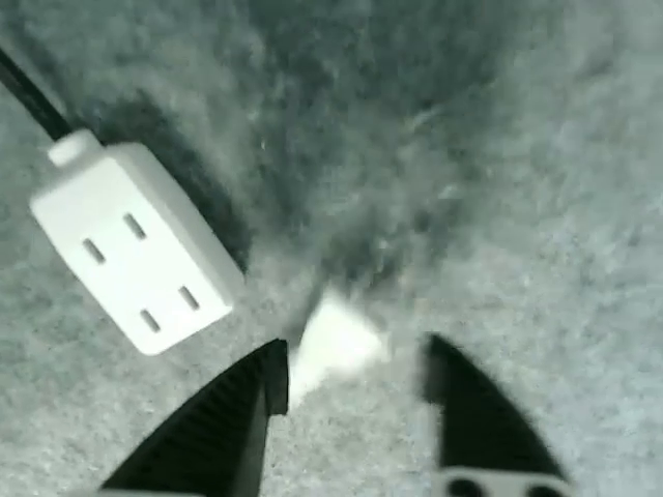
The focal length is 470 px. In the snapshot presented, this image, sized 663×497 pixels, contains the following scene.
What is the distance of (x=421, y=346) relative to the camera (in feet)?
0.510

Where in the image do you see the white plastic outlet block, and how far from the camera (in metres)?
(134, 242), 0.115 metres

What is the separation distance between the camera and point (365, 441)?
171mm

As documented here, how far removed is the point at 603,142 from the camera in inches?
5.17

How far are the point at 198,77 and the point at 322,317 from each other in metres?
0.078

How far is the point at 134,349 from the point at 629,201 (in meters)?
0.160

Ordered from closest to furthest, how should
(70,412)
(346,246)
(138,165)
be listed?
(138,165) → (346,246) → (70,412)

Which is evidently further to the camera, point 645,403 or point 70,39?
point 645,403

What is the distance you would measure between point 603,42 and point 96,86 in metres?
0.130

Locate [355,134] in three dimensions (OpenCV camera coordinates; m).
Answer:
(0.003, -0.031, 0.126)

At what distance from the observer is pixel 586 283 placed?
149mm

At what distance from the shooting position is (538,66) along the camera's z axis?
0.122 meters

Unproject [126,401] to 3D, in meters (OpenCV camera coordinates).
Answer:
(-0.074, 0.052, 0.160)

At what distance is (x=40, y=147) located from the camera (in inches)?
4.91

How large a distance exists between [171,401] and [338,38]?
12.7 cm

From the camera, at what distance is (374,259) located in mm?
142

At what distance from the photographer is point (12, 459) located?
0.170 meters
